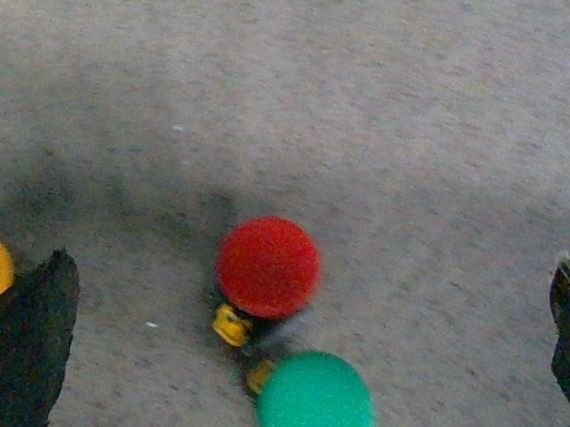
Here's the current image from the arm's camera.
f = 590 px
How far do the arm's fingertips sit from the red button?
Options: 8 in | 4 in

4 in

